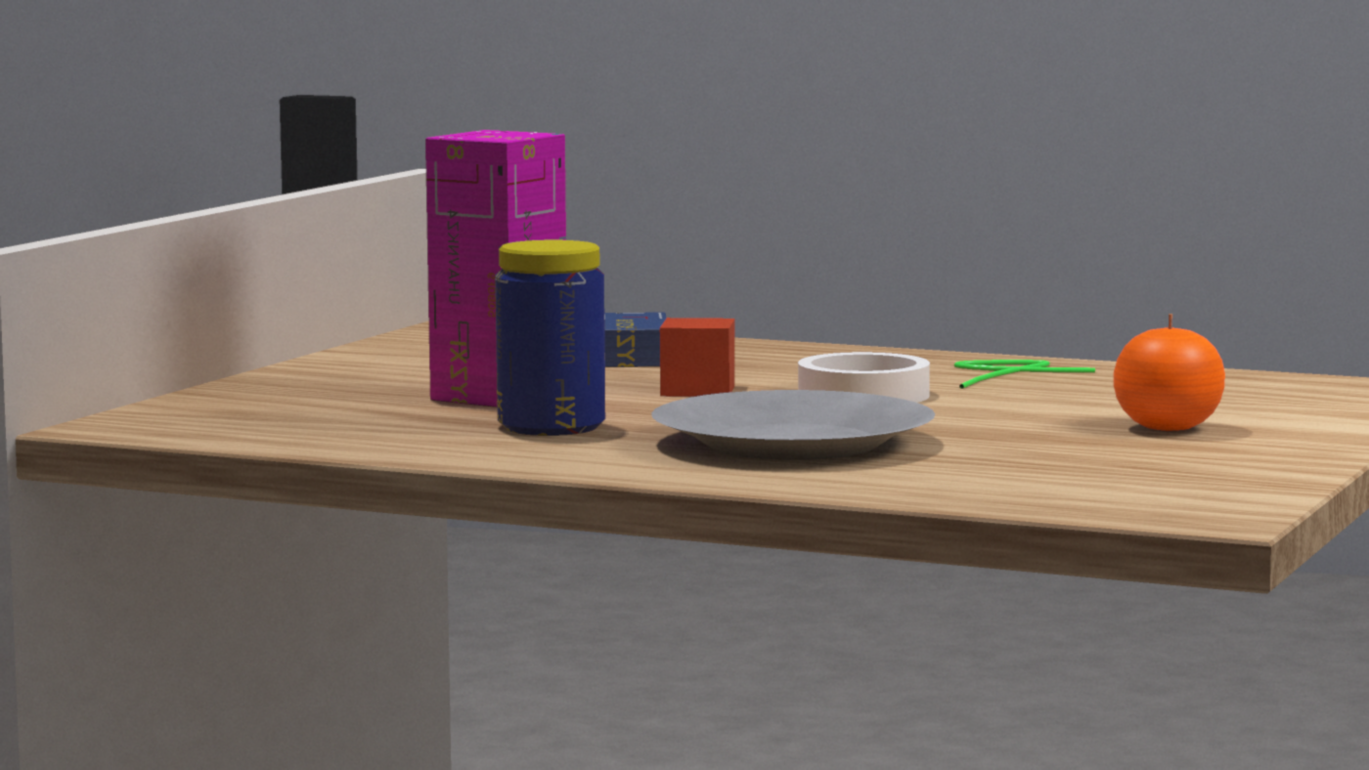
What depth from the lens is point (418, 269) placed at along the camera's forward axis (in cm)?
265.7

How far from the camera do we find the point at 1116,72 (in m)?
5.348

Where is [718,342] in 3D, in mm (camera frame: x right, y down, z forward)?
(24, -30, 2296)

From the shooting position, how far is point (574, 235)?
18.516ft

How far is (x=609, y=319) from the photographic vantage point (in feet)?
8.145

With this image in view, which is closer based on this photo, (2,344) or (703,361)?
(2,344)

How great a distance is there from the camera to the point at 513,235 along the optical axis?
7.361 feet

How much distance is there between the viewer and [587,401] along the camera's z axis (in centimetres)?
215.5

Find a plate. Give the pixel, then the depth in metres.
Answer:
(793, 422), 2.174 metres

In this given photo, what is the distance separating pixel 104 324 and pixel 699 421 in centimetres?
43.4

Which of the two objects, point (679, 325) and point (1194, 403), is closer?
point (1194, 403)

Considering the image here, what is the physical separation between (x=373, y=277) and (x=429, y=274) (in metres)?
0.320

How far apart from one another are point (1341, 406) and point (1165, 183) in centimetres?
314.2

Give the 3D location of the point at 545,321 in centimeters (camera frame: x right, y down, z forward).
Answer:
(-9.3, -4.2, 213.6)

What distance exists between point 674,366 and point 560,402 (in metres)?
0.175

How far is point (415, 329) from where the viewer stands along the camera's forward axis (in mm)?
2631

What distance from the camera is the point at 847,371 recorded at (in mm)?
2262

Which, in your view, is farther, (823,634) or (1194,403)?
(823,634)
